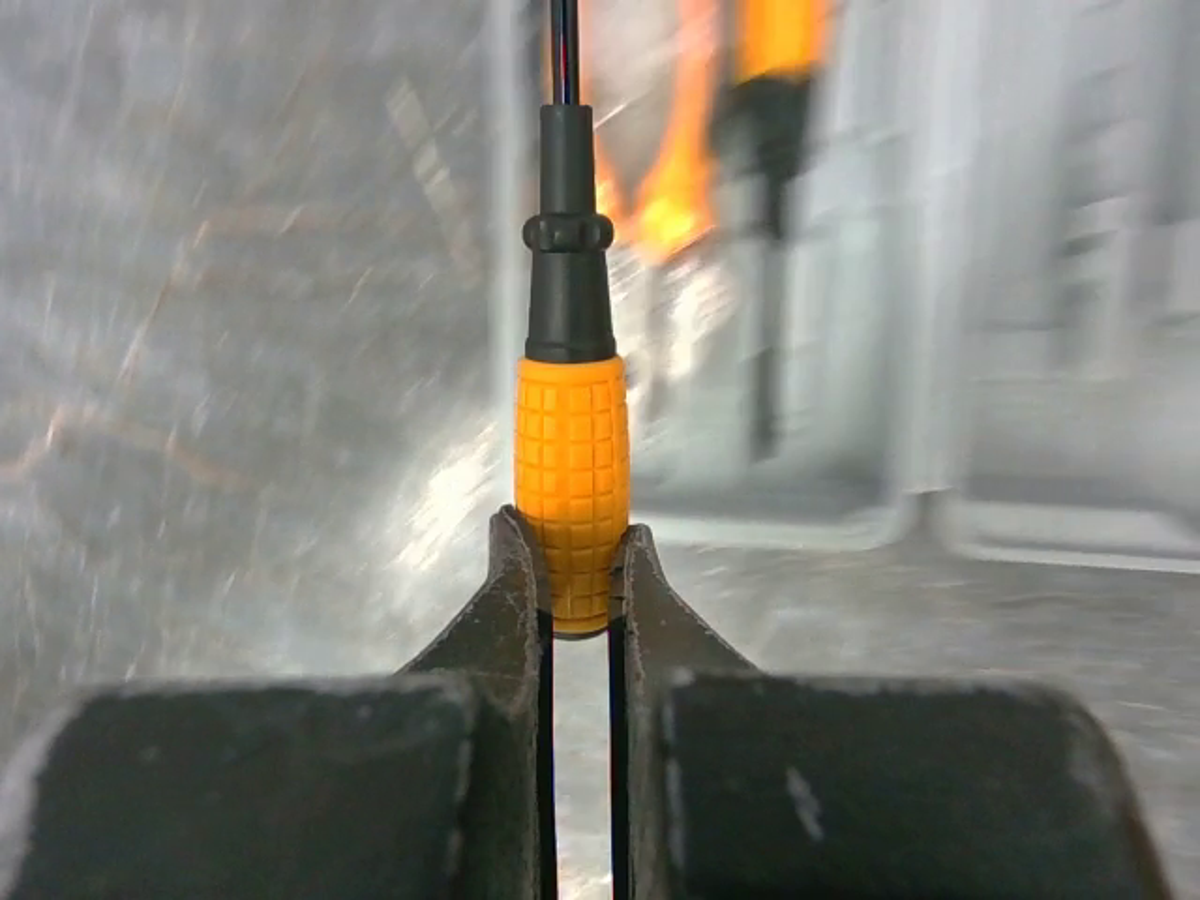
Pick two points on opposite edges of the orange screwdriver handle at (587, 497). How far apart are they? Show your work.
Actual size ≈ 2.0 cm
Opposite edges: (516, 497), (629, 497)
Size in pixels = 629 - 516 = 113 px
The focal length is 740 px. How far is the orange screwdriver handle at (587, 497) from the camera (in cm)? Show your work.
Distance = focal length · actual size / size in pixels = 740 · 2.0 / 113 = 13.1 cm
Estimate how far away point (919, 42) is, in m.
0.193
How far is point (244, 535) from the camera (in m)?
0.271
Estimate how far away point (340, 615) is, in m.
0.269
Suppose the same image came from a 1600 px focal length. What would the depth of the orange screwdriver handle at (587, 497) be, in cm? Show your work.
Distance = focal length · actual size / size in pixels = 1600 · 2.0 / 113 = 28.3 cm
